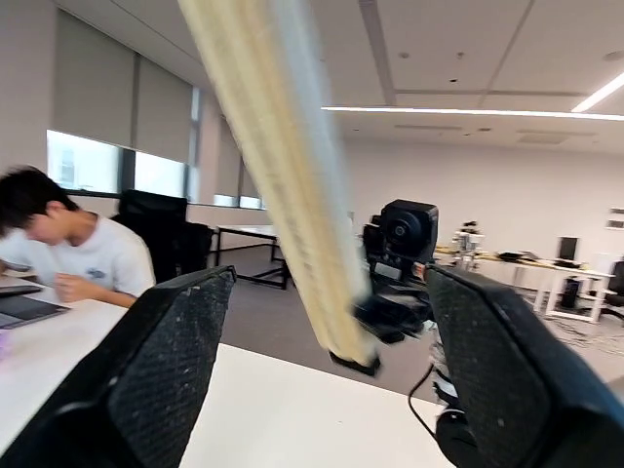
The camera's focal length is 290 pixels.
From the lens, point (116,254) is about 106.2 cm away.
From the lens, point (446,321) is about 8.4 cm away.
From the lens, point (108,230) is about 105.4 cm away.
